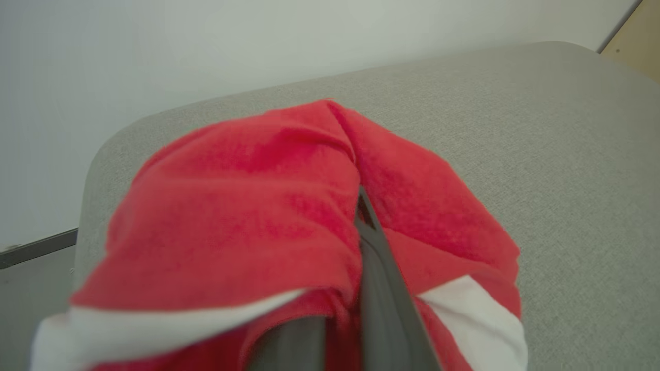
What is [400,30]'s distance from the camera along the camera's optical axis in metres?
0.450

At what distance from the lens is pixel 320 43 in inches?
16.51

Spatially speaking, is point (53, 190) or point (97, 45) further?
point (53, 190)

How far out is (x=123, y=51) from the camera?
32.8 centimetres

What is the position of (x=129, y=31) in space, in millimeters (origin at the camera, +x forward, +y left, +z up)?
(312, 255, 194)

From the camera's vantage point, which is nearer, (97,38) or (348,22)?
(97,38)

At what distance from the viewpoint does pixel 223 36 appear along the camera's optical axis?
35.9cm

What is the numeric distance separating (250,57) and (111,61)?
187mm

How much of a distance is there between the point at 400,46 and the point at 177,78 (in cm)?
39.0

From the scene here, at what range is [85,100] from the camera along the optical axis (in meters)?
0.359

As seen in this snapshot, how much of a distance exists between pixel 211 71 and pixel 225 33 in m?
0.064

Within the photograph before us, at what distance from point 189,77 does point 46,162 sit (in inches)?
11.78

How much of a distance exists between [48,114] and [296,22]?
0.392m

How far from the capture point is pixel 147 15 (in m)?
0.305

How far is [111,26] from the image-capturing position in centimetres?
29.9

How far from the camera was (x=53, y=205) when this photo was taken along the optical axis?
48.4 centimetres

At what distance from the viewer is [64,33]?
0.938 ft

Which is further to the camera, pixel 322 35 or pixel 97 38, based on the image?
pixel 322 35

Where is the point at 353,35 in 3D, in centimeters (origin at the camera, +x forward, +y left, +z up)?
(42.8, -4.0, 25.1)

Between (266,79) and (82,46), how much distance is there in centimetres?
24.3

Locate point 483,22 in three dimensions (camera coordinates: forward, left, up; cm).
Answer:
(49.8, -30.7, 32.4)
